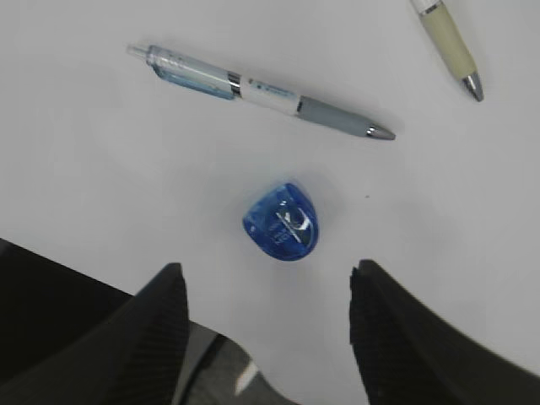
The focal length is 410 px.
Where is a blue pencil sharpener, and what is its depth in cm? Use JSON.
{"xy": [282, 220], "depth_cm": 23.0}
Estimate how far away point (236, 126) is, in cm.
23.4
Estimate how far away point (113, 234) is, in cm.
25.7
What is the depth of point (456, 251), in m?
0.25
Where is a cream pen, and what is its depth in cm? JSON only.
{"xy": [448, 38], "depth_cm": 20.7}
